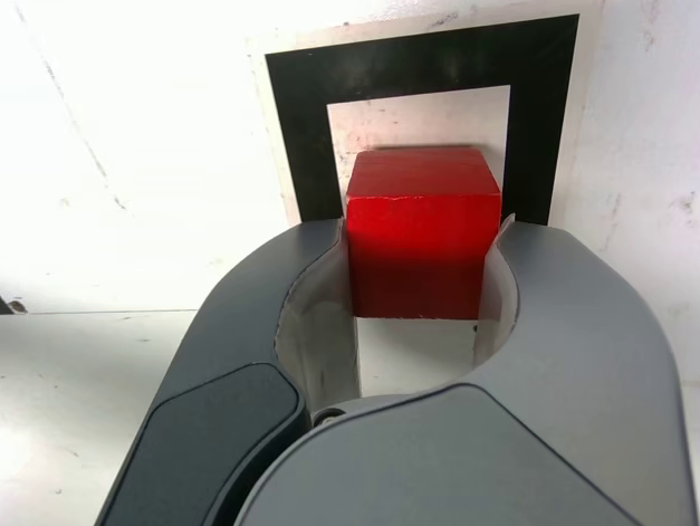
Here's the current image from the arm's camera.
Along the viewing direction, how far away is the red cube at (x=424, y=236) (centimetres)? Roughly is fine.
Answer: Maybe 11cm.
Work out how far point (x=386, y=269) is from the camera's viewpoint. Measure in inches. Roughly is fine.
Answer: It's 5in away.
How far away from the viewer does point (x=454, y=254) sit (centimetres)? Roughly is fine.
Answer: The depth is 11cm.
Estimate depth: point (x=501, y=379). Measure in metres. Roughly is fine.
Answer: 0.06m, roughly.
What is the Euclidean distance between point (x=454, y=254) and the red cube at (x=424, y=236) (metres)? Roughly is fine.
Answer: They're about 0.01m apart.
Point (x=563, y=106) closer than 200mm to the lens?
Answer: yes
